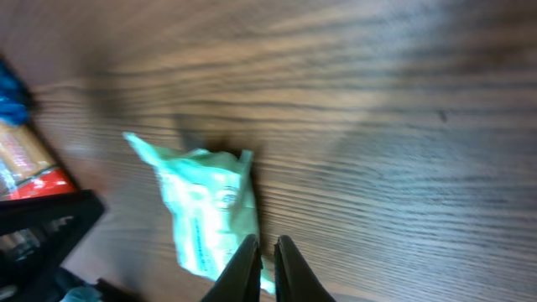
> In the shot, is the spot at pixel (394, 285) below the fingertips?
yes
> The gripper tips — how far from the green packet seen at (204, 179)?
6.5 centimeters
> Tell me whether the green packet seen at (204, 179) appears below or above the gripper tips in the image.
above
